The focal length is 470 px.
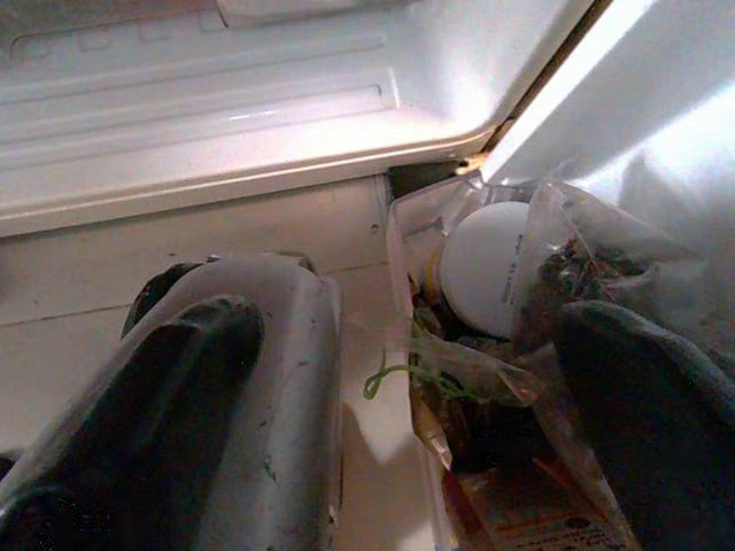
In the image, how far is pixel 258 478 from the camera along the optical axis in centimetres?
9.0

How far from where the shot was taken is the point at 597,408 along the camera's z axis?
0.290 feet

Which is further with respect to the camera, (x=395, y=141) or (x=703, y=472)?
(x=395, y=141)

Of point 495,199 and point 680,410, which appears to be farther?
point 495,199

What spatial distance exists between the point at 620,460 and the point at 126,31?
0.432 m

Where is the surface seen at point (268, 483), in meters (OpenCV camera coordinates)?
(-0.020, 0.042, 0.091)

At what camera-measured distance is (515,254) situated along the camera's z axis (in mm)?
243

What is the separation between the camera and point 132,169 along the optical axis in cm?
38.4

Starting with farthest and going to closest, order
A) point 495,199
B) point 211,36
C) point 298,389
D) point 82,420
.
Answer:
point 211,36, point 495,199, point 298,389, point 82,420

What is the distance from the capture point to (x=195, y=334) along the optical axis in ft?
0.248

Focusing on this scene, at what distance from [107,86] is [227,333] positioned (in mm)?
370

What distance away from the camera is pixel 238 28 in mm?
366

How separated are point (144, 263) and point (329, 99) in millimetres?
239

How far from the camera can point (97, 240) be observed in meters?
0.451

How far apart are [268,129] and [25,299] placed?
0.300 m

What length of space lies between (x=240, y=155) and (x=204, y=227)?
0.101 meters

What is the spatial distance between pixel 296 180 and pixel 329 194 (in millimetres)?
40

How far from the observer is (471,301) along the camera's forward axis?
24.9 cm

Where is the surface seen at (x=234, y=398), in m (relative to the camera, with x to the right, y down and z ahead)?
(-0.026, 0.025, 0.091)

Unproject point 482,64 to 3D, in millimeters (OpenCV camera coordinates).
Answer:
(87, -159, 355)

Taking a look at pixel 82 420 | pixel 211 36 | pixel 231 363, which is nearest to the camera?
pixel 82 420

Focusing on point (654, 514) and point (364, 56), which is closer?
point (654, 514)

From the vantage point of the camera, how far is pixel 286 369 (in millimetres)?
112
